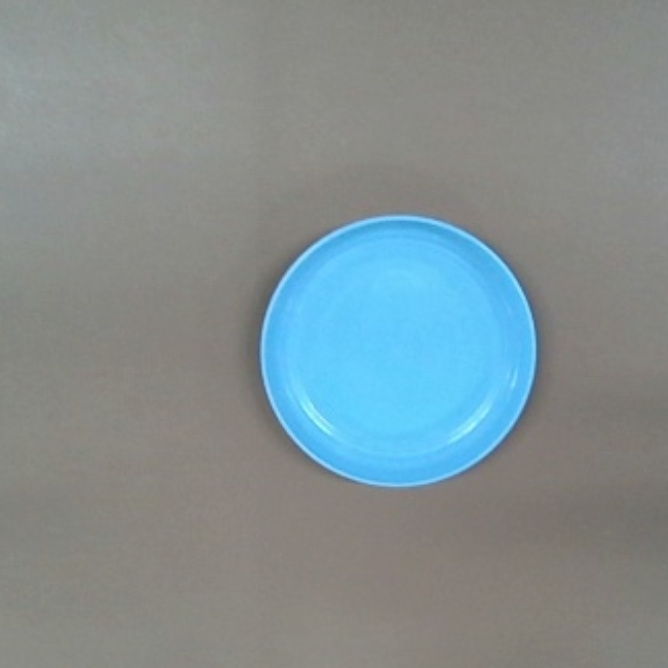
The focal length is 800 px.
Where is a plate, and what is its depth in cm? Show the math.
Location: (398, 351)
Opposite edges: (260, 351), (537, 351)
Size in the image = 537 - 260 = 277 px
True size: about 19.8 cm
Depth = focal length * true size / size in the image = 800 * 19.8 / 277 = 57.2 cm
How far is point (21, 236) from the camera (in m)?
0.573
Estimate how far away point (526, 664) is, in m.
0.665
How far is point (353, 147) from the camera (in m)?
0.558
